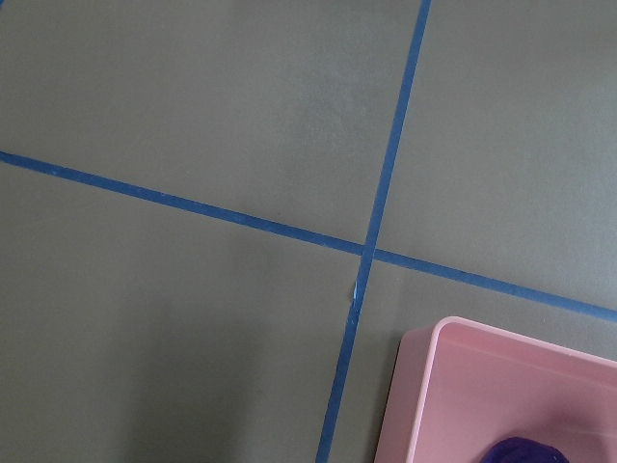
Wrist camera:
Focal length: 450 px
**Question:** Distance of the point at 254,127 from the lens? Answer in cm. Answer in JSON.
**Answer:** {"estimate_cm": 42.7}

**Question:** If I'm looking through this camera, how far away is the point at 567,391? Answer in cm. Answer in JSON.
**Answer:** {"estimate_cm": 39.7}

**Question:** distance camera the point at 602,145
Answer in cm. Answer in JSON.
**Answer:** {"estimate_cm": 45.1}

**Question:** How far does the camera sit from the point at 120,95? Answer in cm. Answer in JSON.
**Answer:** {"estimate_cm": 42.3}

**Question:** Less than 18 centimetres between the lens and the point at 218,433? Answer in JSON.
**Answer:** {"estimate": false}

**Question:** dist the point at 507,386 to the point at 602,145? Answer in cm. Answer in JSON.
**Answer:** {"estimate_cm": 26.2}

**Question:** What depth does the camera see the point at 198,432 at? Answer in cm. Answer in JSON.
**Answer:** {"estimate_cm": 36.9}

